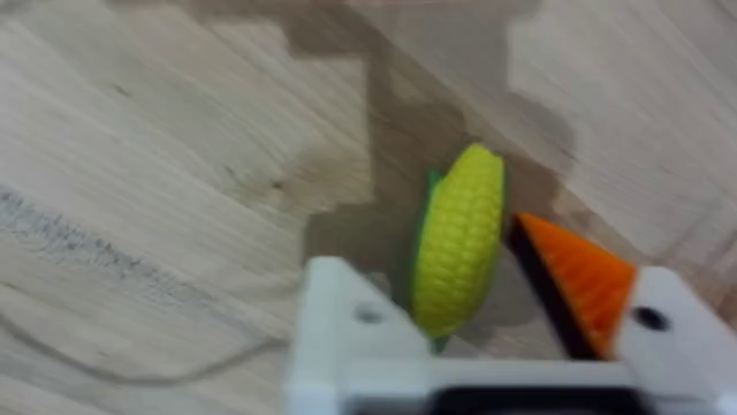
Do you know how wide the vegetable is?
32 mm
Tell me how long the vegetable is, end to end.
87 mm
